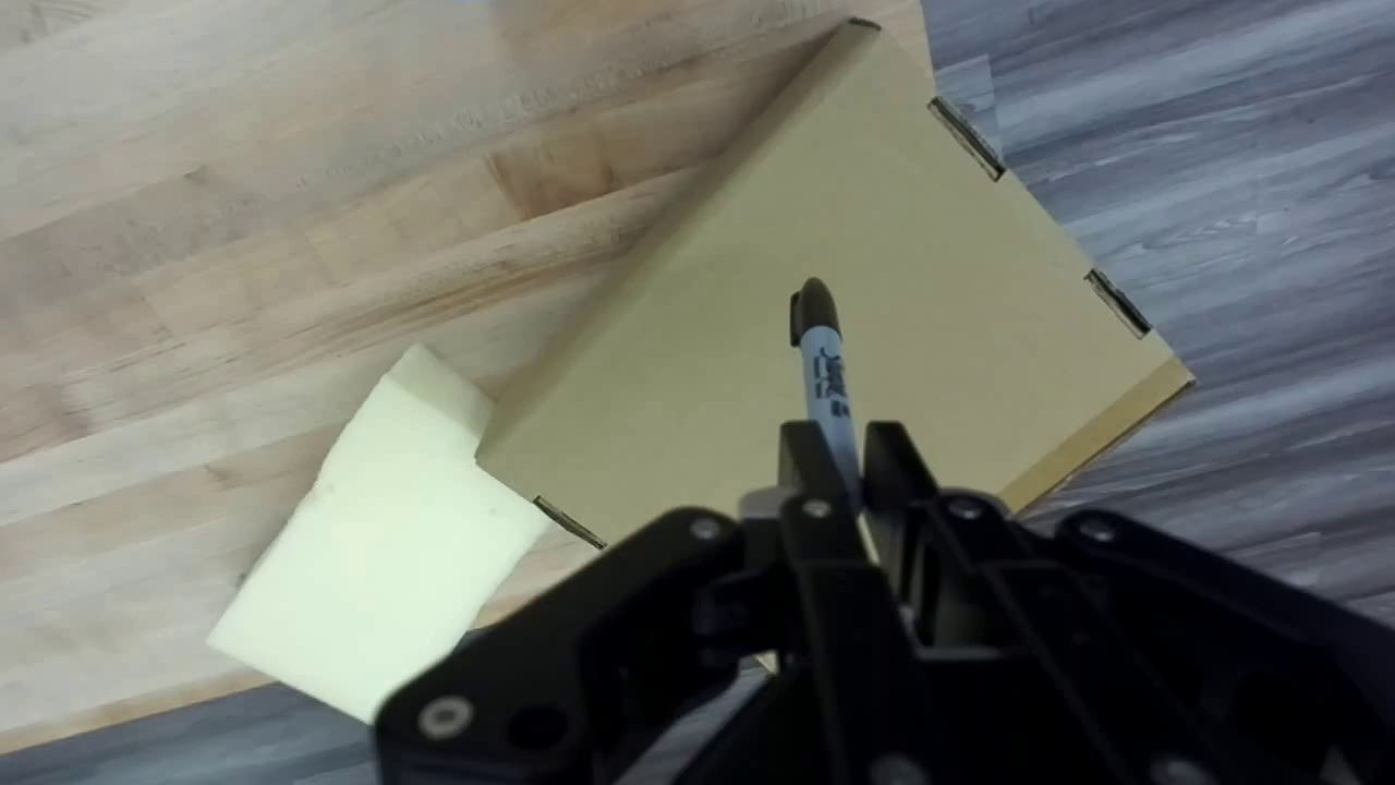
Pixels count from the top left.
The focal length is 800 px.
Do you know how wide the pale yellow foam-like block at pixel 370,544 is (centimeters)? 13.0 cm wide.
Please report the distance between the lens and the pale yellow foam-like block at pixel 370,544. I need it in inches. Its depth is about 19.7 in.
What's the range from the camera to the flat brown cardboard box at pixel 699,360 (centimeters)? Roughly 41.1 cm.
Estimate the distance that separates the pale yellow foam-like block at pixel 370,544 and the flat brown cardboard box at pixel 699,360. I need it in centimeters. Just about 25.0 cm.
